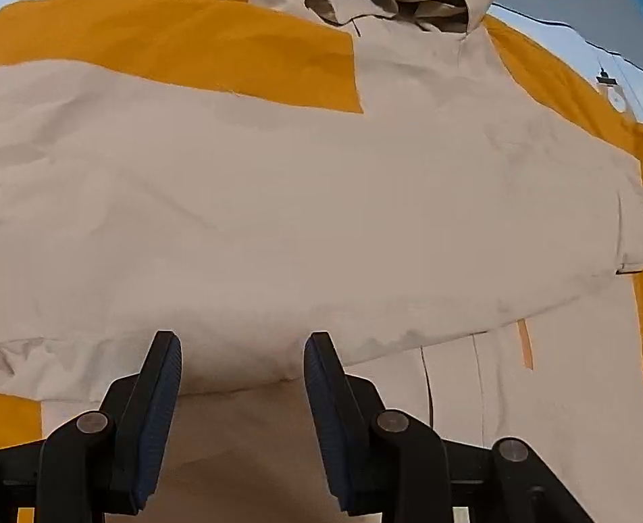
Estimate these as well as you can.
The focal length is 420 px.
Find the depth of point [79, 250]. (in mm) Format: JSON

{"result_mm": 173}

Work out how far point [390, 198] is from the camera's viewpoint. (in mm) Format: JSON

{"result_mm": 240}

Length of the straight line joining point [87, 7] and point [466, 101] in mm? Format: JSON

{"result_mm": 290}

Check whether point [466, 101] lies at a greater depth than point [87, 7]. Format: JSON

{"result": true}

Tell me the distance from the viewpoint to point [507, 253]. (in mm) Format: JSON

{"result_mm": 258}

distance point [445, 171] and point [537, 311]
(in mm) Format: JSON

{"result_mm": 112}

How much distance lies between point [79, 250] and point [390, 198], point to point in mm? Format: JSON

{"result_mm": 172}

